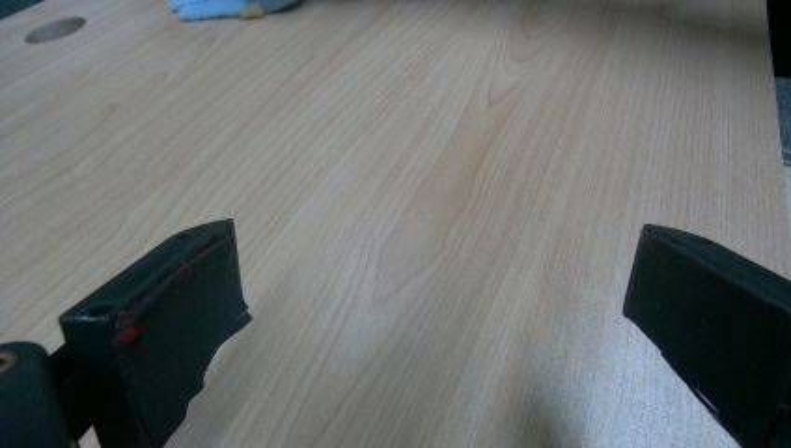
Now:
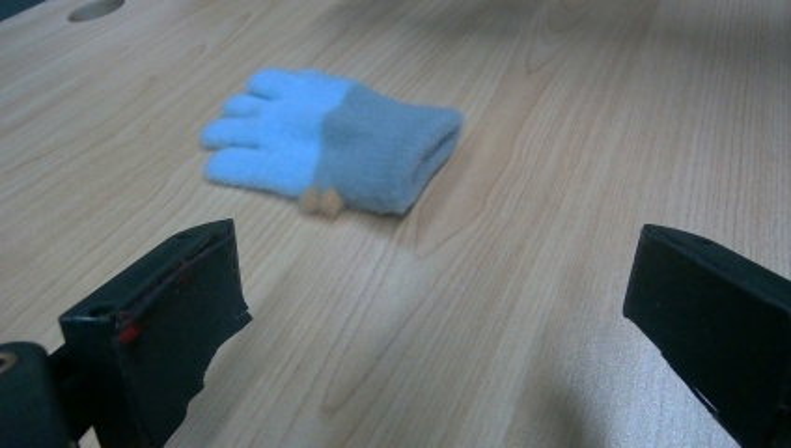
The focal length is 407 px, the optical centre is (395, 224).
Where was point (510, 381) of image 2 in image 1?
[465, 430]
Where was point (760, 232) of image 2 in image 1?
hidden
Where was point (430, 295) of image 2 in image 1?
[389, 340]
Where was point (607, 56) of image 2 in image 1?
[566, 88]
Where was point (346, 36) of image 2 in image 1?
[312, 63]
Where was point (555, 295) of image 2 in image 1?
[510, 338]
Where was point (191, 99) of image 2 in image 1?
[153, 130]
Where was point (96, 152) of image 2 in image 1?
[51, 186]
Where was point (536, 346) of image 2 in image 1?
[491, 392]
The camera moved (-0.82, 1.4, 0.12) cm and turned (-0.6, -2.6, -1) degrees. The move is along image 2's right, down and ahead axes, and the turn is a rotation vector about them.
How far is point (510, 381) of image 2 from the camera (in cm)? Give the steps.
In image 1: (465, 430)
Lens distortion: small
With the camera's turn undone = (465, 430) rotated by (0.6, 2.6, 1) degrees = (480, 428)
Shift in y = 428 - 381 = 47 px
Pixels from centre = 428 - 224 = 204 px
Depth = (focal length * move down - pixels from centre * move ahead) / shift = (407 * 1.4 - 204 * 0.12) / 47 = (569.8 - 24.48) / 47 = 545.32 / 47 = 11.6 cm
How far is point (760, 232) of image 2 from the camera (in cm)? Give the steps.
In image 1: hidden, so can't triangulate
Depth by eye ≈ 13.6 cm
